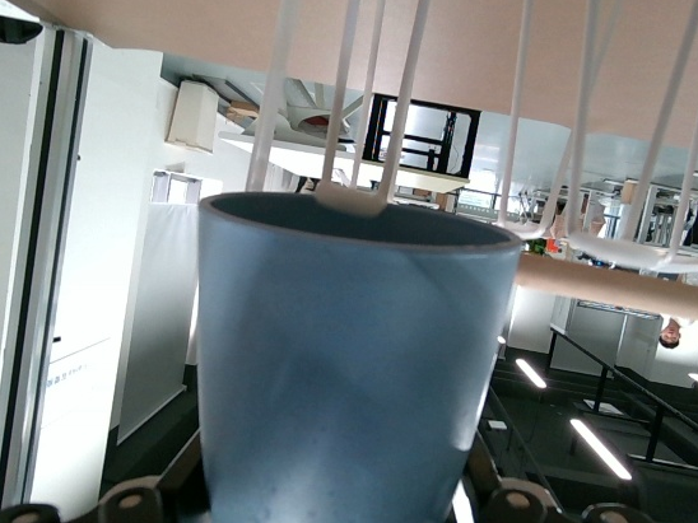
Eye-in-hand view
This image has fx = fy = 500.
the surface at column 215, row 312 → the surface at column 547, row 26 length: 0.299 m
the surface at column 364, row 507 → the surface at column 454, row 75 length: 0.432 m
the surface at column 329, row 41 → the surface at column 460, row 379 length: 0.393 m
camera-to-surface at column 454, row 75 distance: 0.459 m
shallower of the surface at column 122, row 19 and the surface at column 547, row 26: the surface at column 547, row 26
range delta the surface at column 329, row 41 minus the surface at column 460, row 379: 0.325 m
the surface at column 215, row 312 distance to camera: 0.103 m
